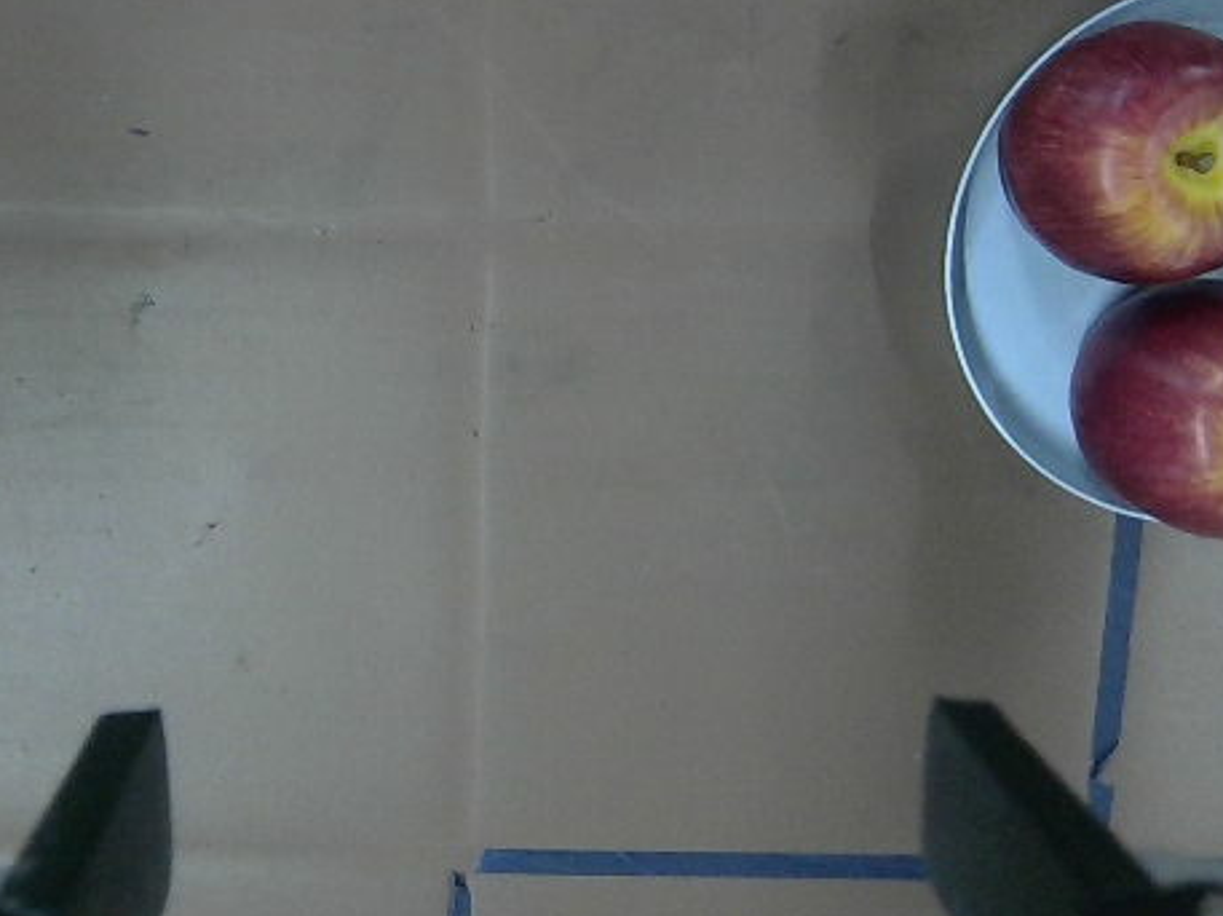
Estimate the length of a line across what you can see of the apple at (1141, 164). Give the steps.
Physical size ≈ 7.7 cm
Endpoints: (1087, 273), (1207, 33)
Size in pixels = √((1207 − 1087)² + (273 − 33)²) = 268 px
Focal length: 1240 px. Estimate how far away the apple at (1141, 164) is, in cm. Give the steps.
Distance = focal length × physical size / size in pixels = 1240 × 7.7 / 268 = 35.6 cm
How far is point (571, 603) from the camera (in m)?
0.45
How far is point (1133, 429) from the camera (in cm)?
38.3
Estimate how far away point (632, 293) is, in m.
0.43
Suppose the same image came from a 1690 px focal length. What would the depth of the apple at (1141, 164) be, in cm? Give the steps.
Distance = focal length × physical size / size in pixels = 1690 × 7.7 / 268 = 48.6 cm
